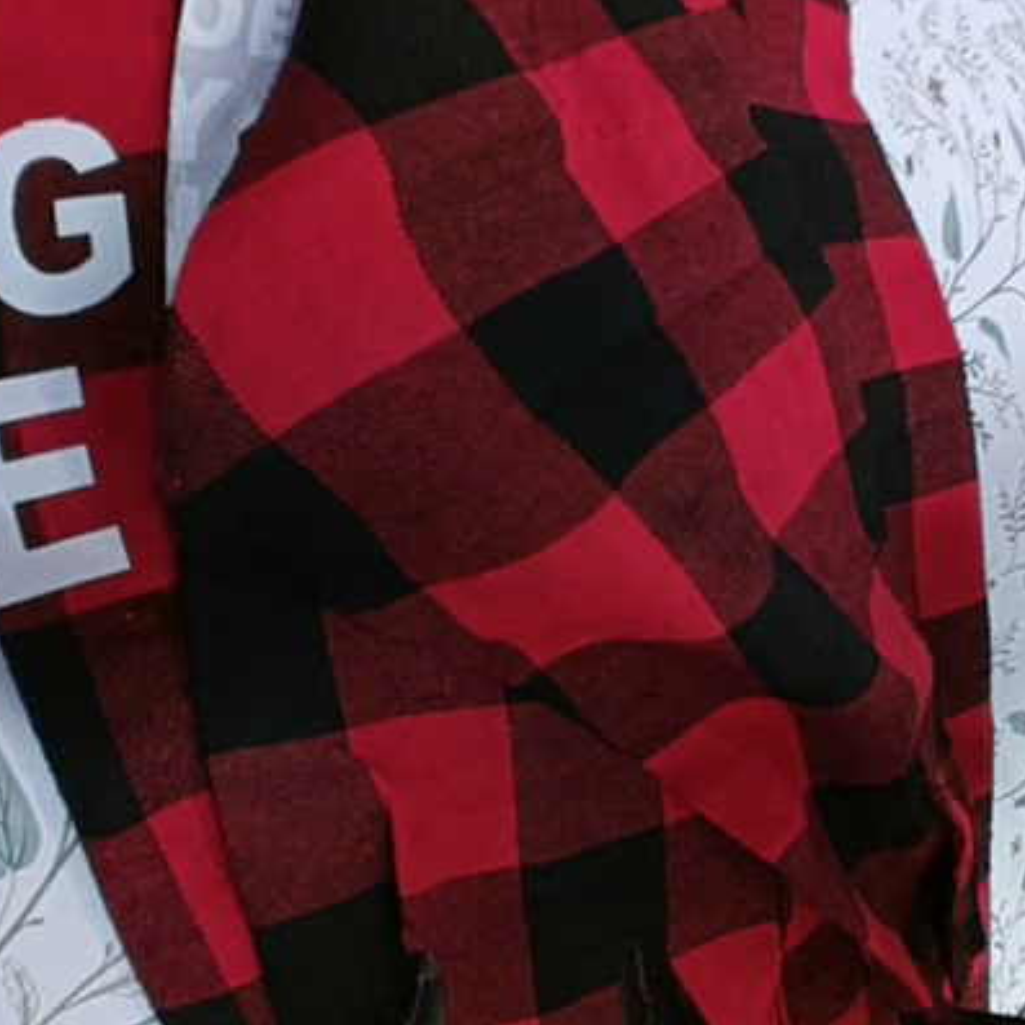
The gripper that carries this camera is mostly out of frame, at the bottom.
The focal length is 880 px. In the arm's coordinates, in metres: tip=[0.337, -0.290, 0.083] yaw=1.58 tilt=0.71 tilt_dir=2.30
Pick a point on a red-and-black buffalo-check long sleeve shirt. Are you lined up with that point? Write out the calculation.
Red-and-black buffalo-check long sleeve shirt: at (571, 455)
Where the gripper would land if lowered straight down: (325, 825)
Gap right in the image ≈ 0.036 m
Gap up in the image ≈ 0.067 m
Image right, in the arm's axes = (cos(yaw), sin(yaw)) = (cos(1.58), sin(1.58)) = (-0.009, 1.000)
Image up, in the arm's axes = (-sin(yaw), cos(yaw)) = (-1.000, -0.009)
Move = gap right * image right + gap up * image up = 0.036 * (-0.009, 1.000) + 0.067 * (-1.000, -0.009) = (-0.067, 0.035) m
Goal = tip + move = (0.337, -0.290) + (-0.067, 0.035) = (0.270, -0.255) m
Length of the move = sqrt((-0.067)^2 + 0.035^2) = 0.076 m
Lined up (within 0.02 m)? 0.076 >= 0.02, so no
